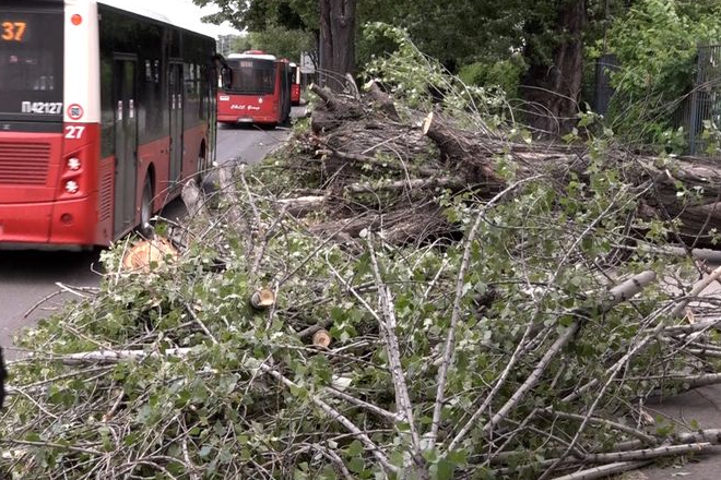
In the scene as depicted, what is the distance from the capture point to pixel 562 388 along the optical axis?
5.27 m

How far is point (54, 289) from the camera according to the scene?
1078 centimetres

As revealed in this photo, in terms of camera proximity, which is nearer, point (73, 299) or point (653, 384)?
point (653, 384)

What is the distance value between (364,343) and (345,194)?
5.29 m

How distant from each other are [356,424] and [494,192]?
518 cm

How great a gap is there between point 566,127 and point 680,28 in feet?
28.0

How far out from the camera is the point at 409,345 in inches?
205

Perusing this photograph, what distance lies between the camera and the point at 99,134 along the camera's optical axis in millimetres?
10753

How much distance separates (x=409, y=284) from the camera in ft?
17.4

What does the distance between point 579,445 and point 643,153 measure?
5756 millimetres

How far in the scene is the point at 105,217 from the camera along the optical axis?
11.2m

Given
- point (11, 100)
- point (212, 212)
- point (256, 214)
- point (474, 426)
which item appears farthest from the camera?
point (11, 100)

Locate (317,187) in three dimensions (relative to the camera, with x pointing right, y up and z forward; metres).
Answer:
(-0.46, 0.56, 12.05)

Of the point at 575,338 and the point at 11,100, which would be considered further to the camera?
the point at 11,100

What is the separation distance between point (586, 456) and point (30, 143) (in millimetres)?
7155

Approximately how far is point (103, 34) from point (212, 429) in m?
6.91

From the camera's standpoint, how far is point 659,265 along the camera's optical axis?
5.54 m

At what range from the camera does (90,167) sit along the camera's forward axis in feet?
34.8

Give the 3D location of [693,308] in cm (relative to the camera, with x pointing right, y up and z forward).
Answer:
(203, -42, 695)

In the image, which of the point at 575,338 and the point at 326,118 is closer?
the point at 575,338

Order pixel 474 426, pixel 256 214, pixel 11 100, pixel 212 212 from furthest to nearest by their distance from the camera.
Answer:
pixel 11 100 → pixel 212 212 → pixel 256 214 → pixel 474 426

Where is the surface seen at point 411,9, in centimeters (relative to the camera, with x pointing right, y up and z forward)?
(111, 505, 2486)

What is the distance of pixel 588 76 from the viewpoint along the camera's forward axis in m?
28.0
